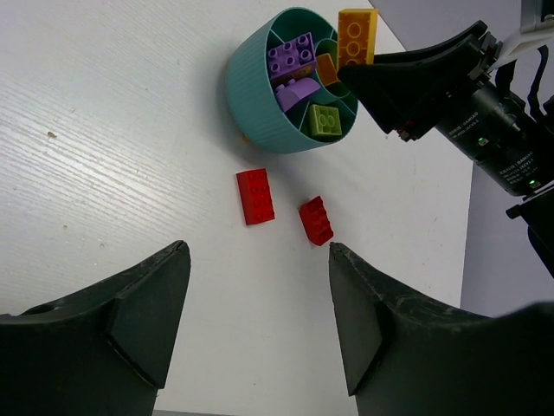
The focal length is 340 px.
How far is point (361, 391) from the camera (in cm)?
9.6
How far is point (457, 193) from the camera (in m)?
0.81
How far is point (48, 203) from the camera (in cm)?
28.5
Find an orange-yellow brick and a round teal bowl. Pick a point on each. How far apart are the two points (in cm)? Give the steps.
Orange-yellow brick: pixel (357, 35), depth ≈ 30.9 cm
Round teal bowl: pixel (255, 107), depth ≈ 35.4 cm
Difference in the image plane ≈ 10.9 cm
Depth difference = 35.4 − 30.9 = 4.5 cm
Distance = √(difference in the image plane² + depth difference²) = √(10.9² + 4.5²) = 11.8 cm
